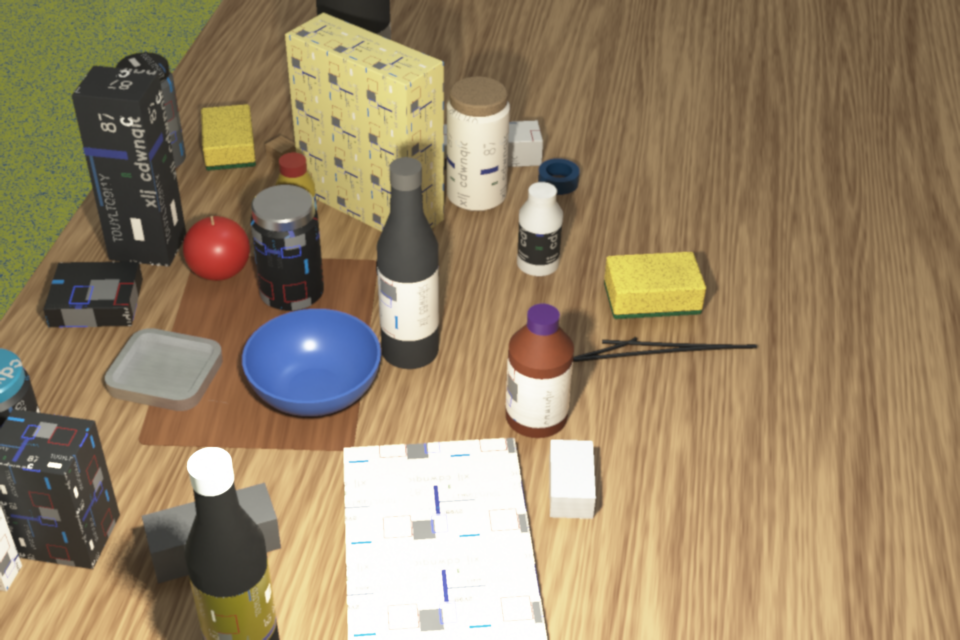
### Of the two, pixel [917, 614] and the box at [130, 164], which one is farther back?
The box at [130, 164]

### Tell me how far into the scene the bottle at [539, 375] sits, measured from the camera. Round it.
1.2 metres

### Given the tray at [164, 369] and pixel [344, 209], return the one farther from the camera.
Pixel [344, 209]

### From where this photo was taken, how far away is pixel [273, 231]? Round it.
1.3 metres

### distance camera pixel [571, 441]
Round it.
1.2 metres

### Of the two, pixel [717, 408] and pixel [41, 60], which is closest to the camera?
Pixel [717, 408]

